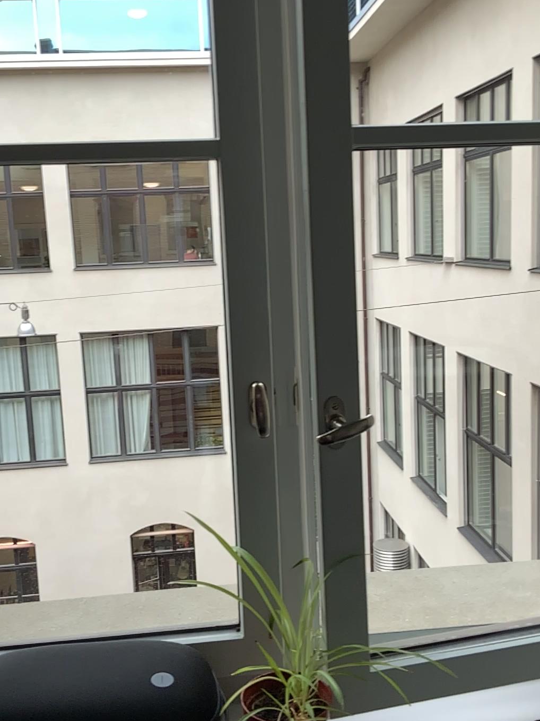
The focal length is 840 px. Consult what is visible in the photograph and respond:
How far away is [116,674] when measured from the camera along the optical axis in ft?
3.47

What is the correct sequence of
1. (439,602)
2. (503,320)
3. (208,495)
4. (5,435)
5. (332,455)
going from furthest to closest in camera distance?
1. (5,435)
2. (503,320)
3. (208,495)
4. (439,602)
5. (332,455)

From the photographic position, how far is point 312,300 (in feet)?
3.44

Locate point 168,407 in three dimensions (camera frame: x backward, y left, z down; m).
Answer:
(-2.68, 0.32, 0.15)

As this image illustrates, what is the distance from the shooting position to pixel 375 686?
45.4 inches

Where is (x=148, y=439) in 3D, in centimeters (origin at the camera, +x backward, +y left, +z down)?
(-266, 38, 25)

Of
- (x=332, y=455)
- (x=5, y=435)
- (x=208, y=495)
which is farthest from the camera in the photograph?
(x=5, y=435)

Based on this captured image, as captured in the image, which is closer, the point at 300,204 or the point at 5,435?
the point at 300,204

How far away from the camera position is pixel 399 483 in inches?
104

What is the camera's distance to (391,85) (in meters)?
3.61

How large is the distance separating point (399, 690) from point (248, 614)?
23 centimetres

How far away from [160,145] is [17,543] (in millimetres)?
1618

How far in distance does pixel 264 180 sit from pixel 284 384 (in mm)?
284

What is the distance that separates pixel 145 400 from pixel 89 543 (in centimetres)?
47

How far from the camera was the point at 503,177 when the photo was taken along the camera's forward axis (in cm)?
306

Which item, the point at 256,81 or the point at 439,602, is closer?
the point at 256,81

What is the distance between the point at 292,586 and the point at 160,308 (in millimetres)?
1263

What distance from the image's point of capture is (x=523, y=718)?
1188 millimetres

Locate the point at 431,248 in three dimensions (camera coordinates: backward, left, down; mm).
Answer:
(-3448, -661, -458)

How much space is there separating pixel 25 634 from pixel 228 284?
24.2 inches

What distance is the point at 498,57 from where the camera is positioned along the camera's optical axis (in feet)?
9.71

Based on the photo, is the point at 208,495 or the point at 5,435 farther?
the point at 5,435

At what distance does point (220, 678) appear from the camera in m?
1.23
